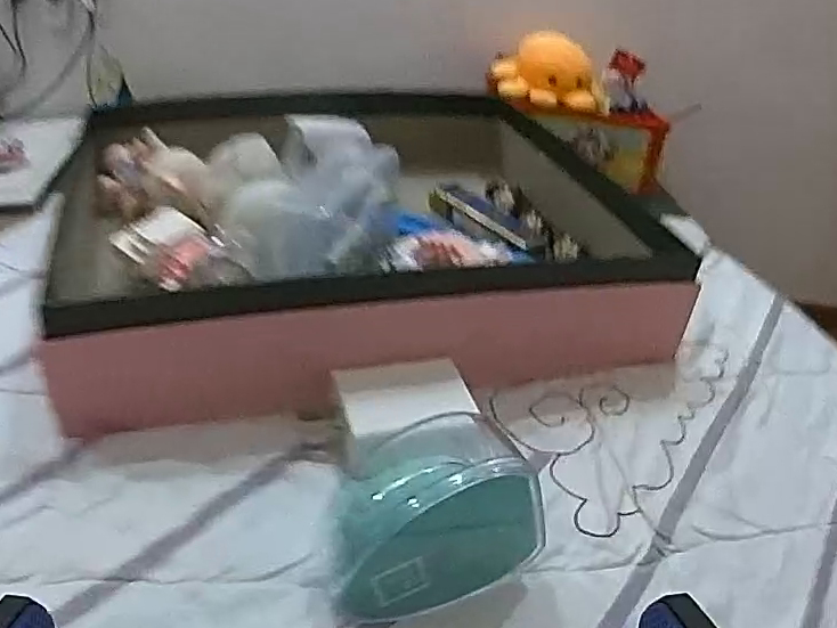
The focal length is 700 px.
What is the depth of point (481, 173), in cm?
46.3
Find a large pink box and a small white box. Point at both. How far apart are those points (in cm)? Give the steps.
Large pink box: at (227, 350), depth: about 25.4 cm
Small white box: at (379, 401), depth: about 25.8 cm
Difference in the image plane: about 5.8 cm
Depth difference = 25.8 - 25.4 = 0.4 cm
Distance = sqrt(difference in the image plane^2 + depth difference^2) = sqrt(5.8^2 + 0.4^2) = 5.8 cm
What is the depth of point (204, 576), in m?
0.216
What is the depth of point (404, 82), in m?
1.310
